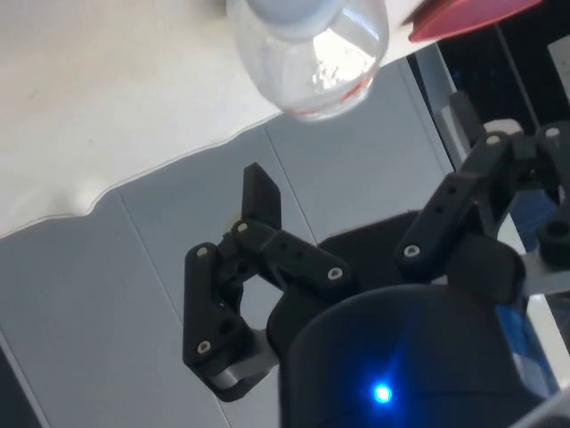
I'm trying to figure out how much farther back the point at column 173, row 389 is than the point at column 69, row 20. Any idea? Tell me briefly.
The point at column 173, row 389 is 1.04 m farther back.
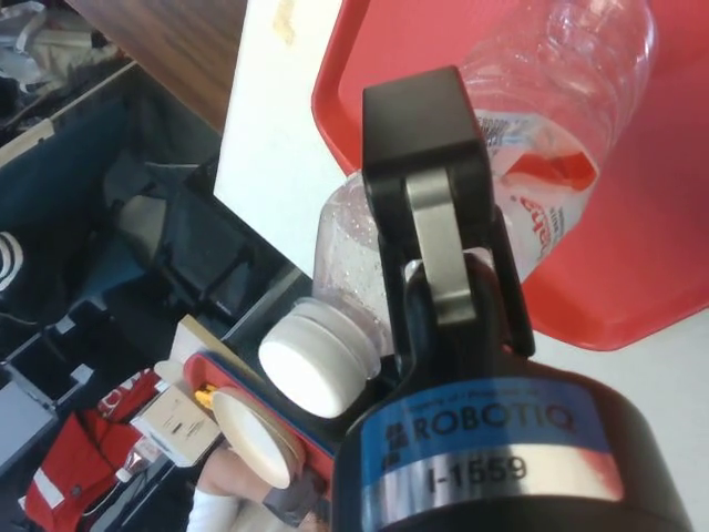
I'm trying to figure out how much farther back the point at column 136, row 272 is than the point at column 294, row 236. Any idea? Tell me briefly.
The point at column 136, row 272 is 1.44 m farther back.
